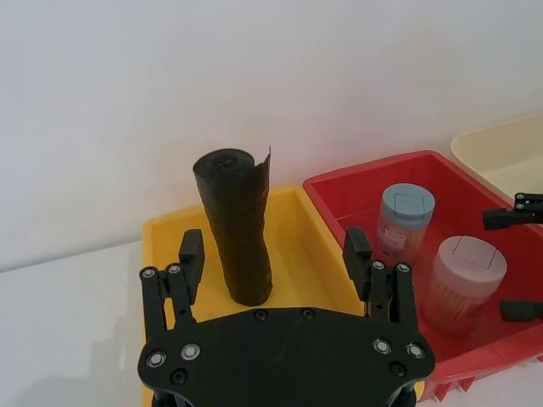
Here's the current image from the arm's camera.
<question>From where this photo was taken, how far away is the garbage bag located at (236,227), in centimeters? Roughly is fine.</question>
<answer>28</answer>
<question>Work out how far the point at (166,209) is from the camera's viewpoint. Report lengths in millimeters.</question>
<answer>447</answer>
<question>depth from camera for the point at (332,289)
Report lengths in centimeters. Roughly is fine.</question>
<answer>34</answer>
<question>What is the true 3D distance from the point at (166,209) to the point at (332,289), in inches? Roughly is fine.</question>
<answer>9</answer>
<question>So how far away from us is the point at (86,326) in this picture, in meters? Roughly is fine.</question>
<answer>0.36</answer>
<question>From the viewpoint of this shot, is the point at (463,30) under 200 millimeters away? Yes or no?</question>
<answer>No.</answer>
